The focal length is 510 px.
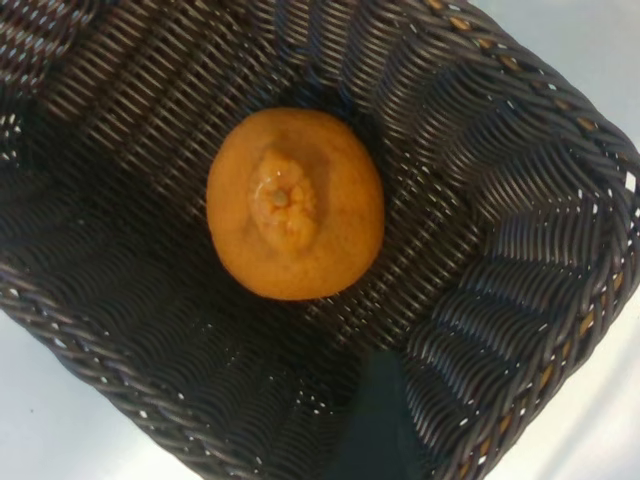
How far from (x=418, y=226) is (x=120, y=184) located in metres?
0.184

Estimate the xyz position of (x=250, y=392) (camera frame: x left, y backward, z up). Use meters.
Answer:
(0.039, -0.277, -0.088)

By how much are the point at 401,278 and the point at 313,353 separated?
71mm

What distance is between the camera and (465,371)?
257 mm

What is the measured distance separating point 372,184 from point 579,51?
0.168 m

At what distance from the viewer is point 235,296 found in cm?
31.5

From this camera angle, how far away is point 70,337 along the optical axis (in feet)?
0.764

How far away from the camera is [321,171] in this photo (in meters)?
0.255

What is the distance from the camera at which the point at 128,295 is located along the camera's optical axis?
27.5 cm

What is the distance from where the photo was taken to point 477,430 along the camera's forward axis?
0.751ft

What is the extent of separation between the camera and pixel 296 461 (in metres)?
0.257

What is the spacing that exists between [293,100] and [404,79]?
0.251 ft

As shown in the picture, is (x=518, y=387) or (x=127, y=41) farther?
(x=127, y=41)

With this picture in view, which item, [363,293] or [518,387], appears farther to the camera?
[363,293]

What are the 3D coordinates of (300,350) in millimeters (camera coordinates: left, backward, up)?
(14, -315, -74)

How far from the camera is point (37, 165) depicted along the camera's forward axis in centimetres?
31.5

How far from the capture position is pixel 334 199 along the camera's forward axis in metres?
0.257

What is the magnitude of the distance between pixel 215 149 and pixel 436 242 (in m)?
0.147

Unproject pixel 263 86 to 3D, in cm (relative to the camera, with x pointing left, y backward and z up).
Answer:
(3.6, -31.5, 8.8)

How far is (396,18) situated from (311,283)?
0.133m

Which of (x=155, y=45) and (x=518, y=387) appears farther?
(x=155, y=45)
